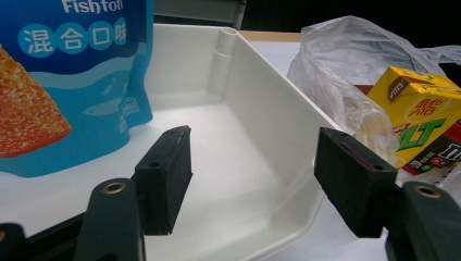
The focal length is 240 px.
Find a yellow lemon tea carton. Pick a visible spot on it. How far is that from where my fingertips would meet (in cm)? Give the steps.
Where the fingertips would meet: at (250, 146), depth ≈ 11.4 cm
Yellow lemon tea carton: at (418, 96), depth ≈ 18.4 cm
Ahead = object depth − fingertip depth = 18.4 − 11.4 = 7.0 cm
Right of the fingertips ≈ 13.7 cm
Down from the fingertips ≈ -3.5 cm
Straight-line distance = √(ahead² + right² + down²) = √(7.0² + 13.7² + (-3.5)²) = 15.8 cm
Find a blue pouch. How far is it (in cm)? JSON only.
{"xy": [75, 42], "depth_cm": 13.2}
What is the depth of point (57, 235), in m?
0.06
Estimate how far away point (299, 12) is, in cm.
151.1
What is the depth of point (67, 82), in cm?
14.0
